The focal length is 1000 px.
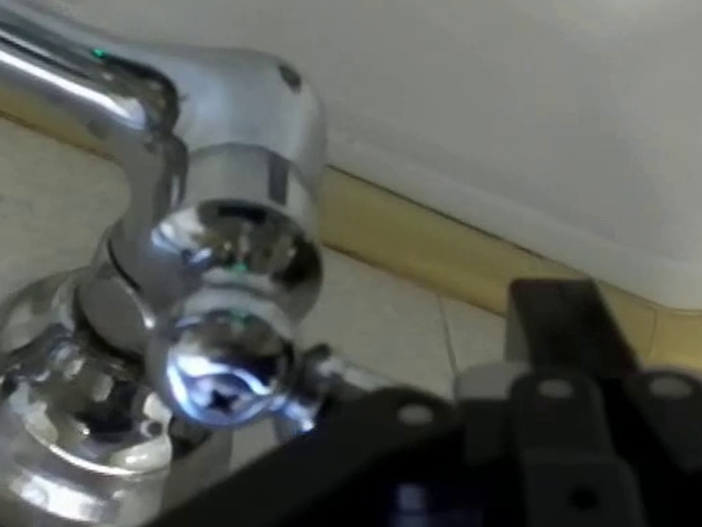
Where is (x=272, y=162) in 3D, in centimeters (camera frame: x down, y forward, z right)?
(-1.8, 17.5, -1.4)

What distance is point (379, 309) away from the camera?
354 mm

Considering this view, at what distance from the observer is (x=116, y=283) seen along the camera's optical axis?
7.98 inches

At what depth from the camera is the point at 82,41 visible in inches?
7.05

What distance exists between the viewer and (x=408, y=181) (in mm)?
380

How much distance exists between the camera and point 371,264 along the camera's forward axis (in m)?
0.375

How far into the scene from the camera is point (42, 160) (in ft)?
1.027

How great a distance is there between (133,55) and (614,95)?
334 mm

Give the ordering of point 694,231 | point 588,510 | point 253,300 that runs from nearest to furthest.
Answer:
1. point 588,510
2. point 253,300
3. point 694,231

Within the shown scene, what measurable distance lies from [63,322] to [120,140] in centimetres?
5.2

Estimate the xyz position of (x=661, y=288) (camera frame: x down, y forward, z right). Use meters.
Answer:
(0.010, 0.418, 0.131)

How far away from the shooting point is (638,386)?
128 millimetres

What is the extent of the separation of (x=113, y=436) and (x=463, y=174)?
211 mm

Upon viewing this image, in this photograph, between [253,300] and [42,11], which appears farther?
[42,11]

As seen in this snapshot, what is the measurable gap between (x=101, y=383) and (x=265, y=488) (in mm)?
116

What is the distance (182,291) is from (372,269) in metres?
0.224

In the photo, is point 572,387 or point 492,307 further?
point 492,307

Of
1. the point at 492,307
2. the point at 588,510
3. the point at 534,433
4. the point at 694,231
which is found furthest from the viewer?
the point at 694,231

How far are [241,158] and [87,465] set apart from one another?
0.279 ft

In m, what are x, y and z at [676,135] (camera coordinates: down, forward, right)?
(-0.059, 0.450, 0.148)

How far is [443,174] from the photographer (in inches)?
15.24

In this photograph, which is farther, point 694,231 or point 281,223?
point 694,231

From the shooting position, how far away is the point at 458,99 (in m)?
0.416
